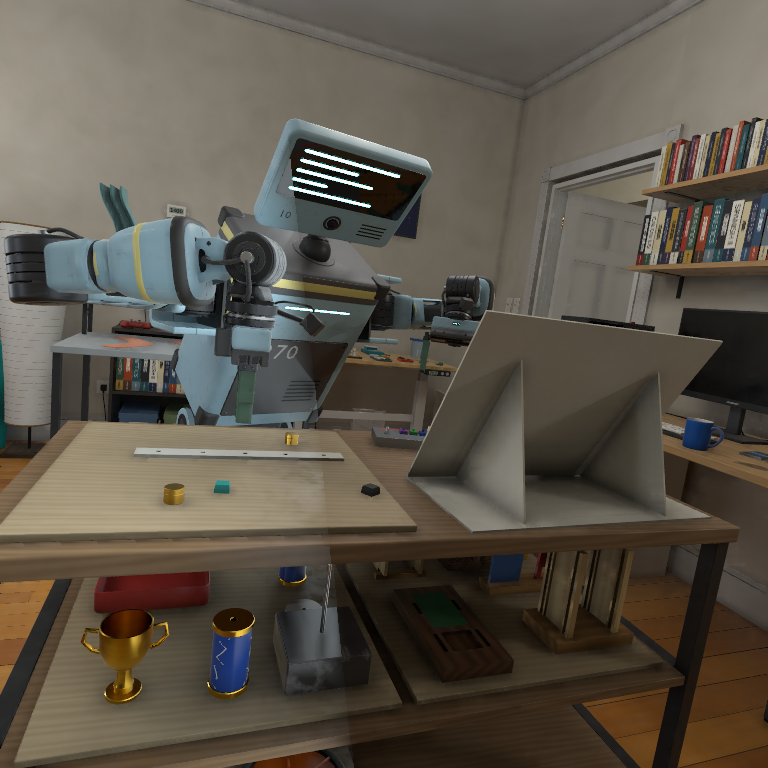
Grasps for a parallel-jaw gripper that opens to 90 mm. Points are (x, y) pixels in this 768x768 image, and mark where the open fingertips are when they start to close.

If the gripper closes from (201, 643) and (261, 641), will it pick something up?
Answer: Yes

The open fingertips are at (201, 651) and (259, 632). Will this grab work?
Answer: Yes

